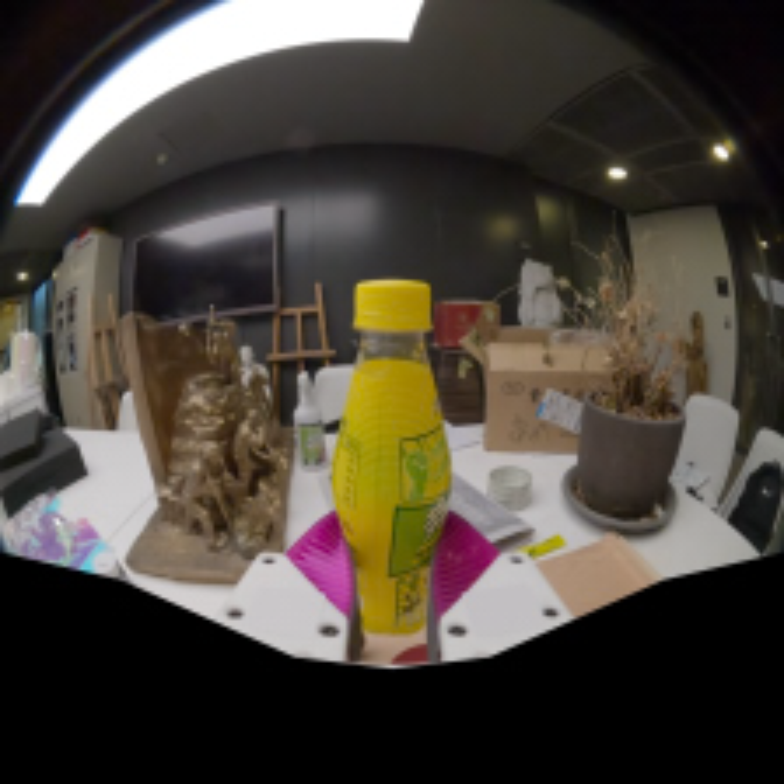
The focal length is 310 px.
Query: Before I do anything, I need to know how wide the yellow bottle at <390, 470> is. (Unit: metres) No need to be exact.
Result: approximately 0.04 metres
